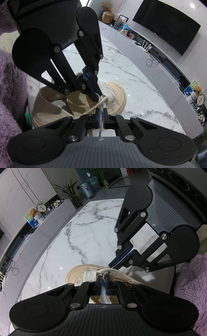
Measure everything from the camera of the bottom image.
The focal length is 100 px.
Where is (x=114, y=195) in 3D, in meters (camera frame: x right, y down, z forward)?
(0.199, -1.089, 1.557)

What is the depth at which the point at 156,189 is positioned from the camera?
0.084 metres

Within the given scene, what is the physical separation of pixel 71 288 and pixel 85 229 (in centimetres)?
39.1

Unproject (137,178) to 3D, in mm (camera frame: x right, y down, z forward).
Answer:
(989, -2222, 2025)

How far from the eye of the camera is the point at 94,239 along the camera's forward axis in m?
0.380

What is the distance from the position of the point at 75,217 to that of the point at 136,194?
536mm

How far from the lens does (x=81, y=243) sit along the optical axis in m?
0.393

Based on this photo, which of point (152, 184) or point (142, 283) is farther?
point (142, 283)

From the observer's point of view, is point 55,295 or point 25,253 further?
point 25,253

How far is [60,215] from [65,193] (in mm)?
578

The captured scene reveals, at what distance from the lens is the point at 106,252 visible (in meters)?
0.321

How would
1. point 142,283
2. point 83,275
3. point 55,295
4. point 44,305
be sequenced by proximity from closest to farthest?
point 44,305 → point 55,295 → point 83,275 → point 142,283

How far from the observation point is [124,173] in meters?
2.473

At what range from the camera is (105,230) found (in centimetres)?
38.8

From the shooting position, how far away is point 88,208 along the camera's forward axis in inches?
22.84

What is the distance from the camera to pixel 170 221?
8.8cm

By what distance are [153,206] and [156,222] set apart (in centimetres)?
2.1

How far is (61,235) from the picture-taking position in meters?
0.502

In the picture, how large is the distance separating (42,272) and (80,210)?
0.461 m

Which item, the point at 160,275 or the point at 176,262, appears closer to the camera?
the point at 176,262

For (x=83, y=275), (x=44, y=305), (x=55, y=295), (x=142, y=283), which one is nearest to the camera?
(x=44, y=305)

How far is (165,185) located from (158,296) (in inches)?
4.53

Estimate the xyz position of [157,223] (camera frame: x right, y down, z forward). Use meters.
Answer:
(0.065, -0.037, 0.099)
